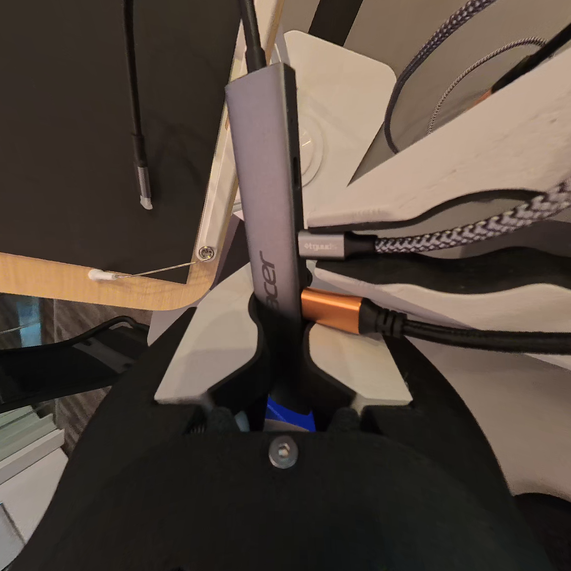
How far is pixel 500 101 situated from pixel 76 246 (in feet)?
0.762

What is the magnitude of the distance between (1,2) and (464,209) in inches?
14.03

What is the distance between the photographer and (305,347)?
0.076m

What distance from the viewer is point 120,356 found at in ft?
3.548

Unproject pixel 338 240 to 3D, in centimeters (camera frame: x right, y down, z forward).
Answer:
(1.5, -1.3, 6.7)

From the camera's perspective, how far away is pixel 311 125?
0.288 metres

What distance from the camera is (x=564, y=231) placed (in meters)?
0.168

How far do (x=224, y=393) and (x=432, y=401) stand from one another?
55 mm

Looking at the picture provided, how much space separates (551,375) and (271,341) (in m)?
0.323

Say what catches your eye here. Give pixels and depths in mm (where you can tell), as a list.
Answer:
- black braided cable [463,336]
- grey-and-white woven cable [463,231]
- grey metal plug [321,245]: 71 mm
- copper-coloured metal plug [330,309]: 77 mm
- slim grey aluminium hub [271,197]: 73 mm

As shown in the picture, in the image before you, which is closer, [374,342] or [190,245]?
[374,342]

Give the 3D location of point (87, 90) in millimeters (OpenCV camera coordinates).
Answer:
(-112, -111, 136)

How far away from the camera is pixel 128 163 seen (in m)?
0.157

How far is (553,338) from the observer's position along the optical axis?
0.159 feet

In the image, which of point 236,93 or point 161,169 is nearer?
point 236,93

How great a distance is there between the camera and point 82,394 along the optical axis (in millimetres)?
2940

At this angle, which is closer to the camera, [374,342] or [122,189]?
[374,342]

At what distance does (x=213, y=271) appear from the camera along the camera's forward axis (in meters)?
0.216
